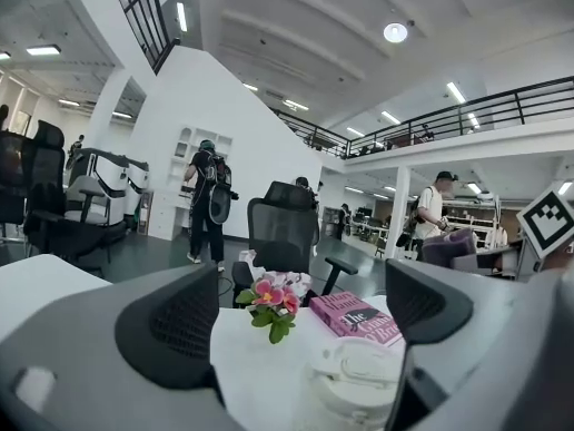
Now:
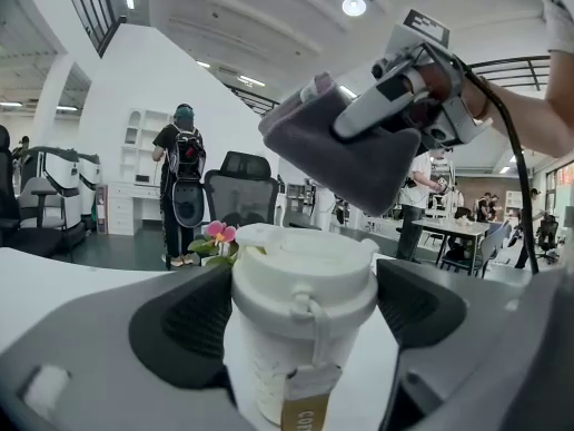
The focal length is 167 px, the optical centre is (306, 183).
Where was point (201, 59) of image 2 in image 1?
[249, 82]
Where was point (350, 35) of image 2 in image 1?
[393, 60]
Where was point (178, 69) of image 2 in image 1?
[228, 92]
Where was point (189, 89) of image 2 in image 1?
[236, 111]
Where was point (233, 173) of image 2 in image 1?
[275, 202]
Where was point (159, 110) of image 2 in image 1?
[208, 129]
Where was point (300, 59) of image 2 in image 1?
[344, 85]
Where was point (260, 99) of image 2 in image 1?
[304, 123]
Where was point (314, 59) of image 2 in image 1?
[357, 85]
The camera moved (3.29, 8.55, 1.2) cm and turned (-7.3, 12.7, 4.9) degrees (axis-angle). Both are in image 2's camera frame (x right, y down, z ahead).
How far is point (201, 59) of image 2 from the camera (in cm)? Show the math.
In image 1: (249, 82)
Lens distortion: too large to triangulate
Depth by eye ≈ 536.9 cm
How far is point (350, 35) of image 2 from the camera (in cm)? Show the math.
In image 1: (393, 60)
Lens distortion: too large to triangulate
Depth by eye ≈ 450.4 cm
